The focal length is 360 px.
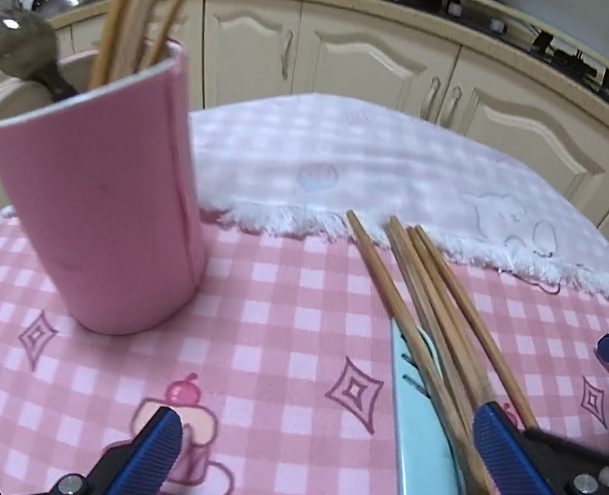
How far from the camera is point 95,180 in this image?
96mm

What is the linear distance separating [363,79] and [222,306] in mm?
753

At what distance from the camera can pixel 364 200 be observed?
22.6 cm

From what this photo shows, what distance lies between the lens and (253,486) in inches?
4.27

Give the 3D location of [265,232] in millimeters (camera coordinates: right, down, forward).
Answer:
(-22, -9, 200)

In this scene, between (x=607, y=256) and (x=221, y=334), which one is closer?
(x=221, y=334)

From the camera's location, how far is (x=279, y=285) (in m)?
0.175

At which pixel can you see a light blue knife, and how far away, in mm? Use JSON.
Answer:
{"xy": [425, 453], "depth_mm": 118}

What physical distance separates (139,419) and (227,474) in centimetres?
4.3

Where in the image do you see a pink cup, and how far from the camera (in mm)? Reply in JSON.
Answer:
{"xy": [110, 198], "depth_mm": 103}

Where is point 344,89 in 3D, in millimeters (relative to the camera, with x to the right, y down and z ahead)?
(91, -391, 811)

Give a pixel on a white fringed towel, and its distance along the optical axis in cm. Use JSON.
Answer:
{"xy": [381, 170], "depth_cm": 25.4}

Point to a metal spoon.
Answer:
(25, 50)

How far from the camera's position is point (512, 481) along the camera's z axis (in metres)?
0.069

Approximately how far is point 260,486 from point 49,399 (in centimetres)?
10.3

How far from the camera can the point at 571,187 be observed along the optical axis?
0.549 metres

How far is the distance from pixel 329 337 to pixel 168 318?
0.076m

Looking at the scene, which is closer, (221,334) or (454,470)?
(454,470)

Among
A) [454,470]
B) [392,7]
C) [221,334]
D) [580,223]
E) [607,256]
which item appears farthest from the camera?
[392,7]

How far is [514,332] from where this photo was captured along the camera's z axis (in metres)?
0.168

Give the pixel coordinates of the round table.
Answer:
[6, 384]

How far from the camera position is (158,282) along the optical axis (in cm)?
14.1
